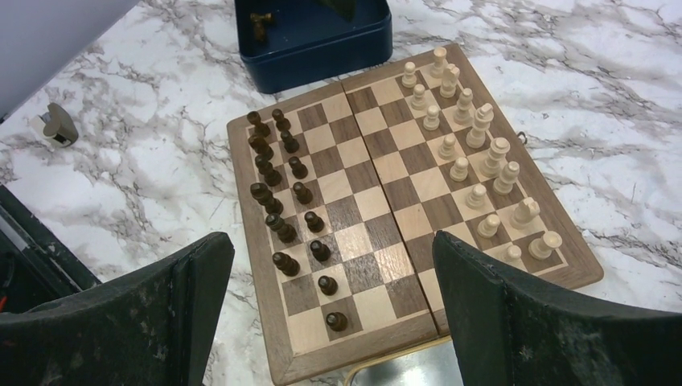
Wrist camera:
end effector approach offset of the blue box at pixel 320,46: 0.305 m.
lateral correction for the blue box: Left.
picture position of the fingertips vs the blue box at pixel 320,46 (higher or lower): Lower.
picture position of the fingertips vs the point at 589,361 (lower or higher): Higher.
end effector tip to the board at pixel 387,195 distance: 0.197 m.
